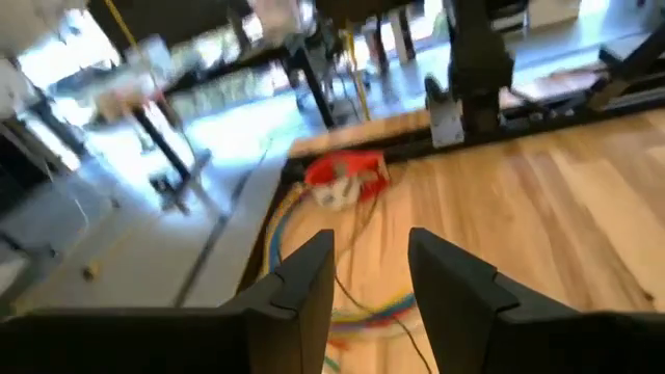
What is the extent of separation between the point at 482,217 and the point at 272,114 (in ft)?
10.445

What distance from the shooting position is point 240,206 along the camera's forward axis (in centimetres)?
230.2

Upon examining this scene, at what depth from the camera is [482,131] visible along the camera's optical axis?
0.545 m

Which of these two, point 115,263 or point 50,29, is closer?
point 115,263

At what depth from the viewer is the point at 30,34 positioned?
10.405 ft

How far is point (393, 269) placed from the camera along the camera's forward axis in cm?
43.3

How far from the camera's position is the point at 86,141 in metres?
4.003

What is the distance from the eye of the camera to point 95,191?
11.346 ft

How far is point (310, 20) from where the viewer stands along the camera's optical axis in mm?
2138

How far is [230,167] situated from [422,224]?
8.418ft

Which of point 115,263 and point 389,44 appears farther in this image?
point 389,44

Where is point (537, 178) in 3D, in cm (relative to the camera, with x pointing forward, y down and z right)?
(46.0, -1.7, 27.9)

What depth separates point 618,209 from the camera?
0.383 m

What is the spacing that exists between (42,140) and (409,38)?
13.408ft

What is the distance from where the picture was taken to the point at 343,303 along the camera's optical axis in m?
0.419

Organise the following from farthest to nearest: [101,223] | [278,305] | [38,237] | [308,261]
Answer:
[38,237] > [101,223] > [308,261] > [278,305]

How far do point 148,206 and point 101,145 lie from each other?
1912 mm

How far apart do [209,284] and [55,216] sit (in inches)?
101.59

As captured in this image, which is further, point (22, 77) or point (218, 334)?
point (22, 77)

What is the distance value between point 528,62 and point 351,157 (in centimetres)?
225.4

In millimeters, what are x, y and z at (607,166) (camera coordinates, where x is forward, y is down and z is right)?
(432, -31, 353)

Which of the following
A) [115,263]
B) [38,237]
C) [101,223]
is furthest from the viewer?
[38,237]

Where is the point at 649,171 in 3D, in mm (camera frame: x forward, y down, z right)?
(405, -22, 383)
